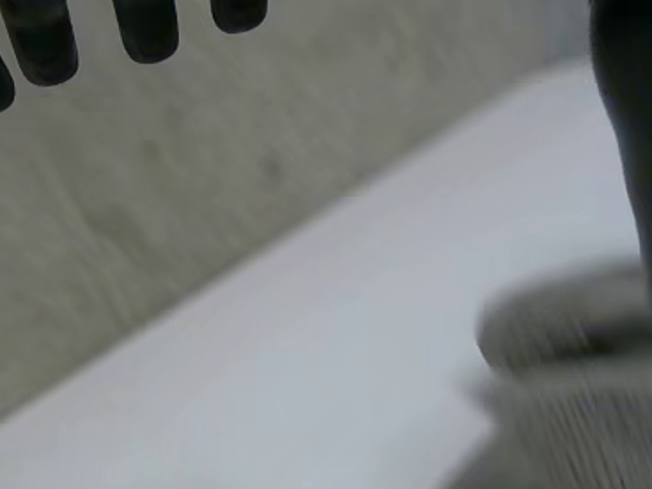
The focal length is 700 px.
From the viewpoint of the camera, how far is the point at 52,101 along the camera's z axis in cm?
59.0

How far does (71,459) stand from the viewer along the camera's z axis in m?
0.465

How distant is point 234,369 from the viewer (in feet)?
1.617

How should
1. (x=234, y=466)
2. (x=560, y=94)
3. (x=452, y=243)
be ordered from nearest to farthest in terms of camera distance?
1. (x=234, y=466)
2. (x=452, y=243)
3. (x=560, y=94)

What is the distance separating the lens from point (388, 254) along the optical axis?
56.7 centimetres

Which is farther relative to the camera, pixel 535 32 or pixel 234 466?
pixel 535 32

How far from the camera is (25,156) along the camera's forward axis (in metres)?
0.581

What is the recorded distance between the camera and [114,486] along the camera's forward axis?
0.419 meters

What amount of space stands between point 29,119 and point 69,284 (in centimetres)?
14.8

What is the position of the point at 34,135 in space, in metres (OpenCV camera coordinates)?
(-0.251, -0.094, 0.584)

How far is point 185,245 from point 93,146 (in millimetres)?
129

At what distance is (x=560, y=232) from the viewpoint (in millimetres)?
492

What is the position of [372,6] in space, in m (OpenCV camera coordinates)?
(0.050, -0.261, 0.788)

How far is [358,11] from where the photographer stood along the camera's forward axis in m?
0.778

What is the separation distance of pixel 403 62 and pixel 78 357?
485mm

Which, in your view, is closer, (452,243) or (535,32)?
(452,243)

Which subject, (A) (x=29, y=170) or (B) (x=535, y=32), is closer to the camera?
(A) (x=29, y=170)

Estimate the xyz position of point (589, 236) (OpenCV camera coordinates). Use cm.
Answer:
(17.2, -0.4, 47.7)

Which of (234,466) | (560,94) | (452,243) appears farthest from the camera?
(560,94)

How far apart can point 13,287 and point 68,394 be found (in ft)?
0.349

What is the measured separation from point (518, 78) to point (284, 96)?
36.1 centimetres

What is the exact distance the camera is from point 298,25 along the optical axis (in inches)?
28.86

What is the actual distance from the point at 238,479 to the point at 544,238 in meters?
0.266
